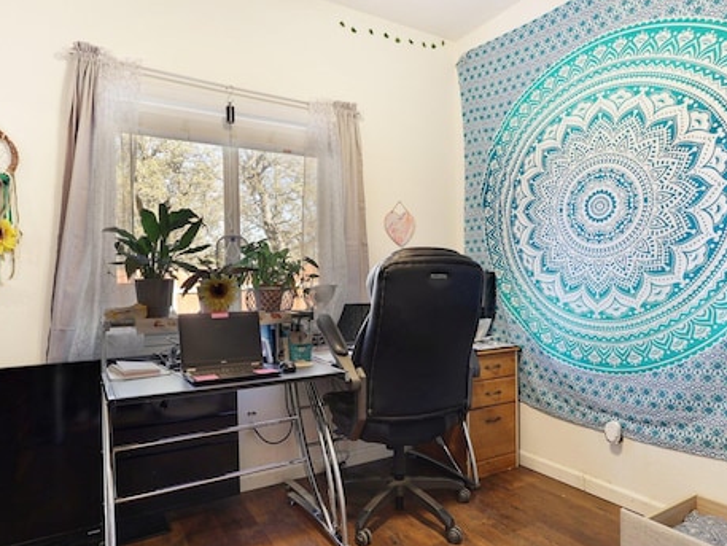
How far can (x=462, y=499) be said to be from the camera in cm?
242

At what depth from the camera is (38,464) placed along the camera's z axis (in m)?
2.00

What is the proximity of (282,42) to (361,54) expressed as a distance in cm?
56

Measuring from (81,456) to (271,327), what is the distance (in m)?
1.00

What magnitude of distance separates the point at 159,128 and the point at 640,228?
2.50 m

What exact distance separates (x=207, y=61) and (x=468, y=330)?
1978mm

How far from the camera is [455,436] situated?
272 centimetres

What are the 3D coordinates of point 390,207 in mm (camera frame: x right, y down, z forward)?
(184, -436, 3188)

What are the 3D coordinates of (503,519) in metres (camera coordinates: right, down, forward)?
(0.69, 1.21, 2.25)

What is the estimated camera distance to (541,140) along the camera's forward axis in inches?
110

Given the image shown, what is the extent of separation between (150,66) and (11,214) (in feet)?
3.20

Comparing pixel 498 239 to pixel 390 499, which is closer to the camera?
pixel 390 499

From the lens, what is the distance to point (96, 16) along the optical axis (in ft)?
7.59

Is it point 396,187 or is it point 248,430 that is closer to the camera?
point 248,430

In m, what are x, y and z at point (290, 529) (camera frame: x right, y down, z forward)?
(-0.35, 1.23, 2.21)

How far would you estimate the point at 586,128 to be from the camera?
8.38 feet

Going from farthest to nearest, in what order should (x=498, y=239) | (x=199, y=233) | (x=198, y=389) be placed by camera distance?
(x=498, y=239) → (x=199, y=233) → (x=198, y=389)

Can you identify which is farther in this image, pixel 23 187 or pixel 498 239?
pixel 498 239

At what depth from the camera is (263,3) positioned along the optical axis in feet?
9.08

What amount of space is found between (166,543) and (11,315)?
1.23 m

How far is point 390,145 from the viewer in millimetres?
3210

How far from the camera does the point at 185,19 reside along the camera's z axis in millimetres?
2534

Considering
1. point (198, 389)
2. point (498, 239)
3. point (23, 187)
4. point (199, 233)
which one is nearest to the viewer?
point (198, 389)
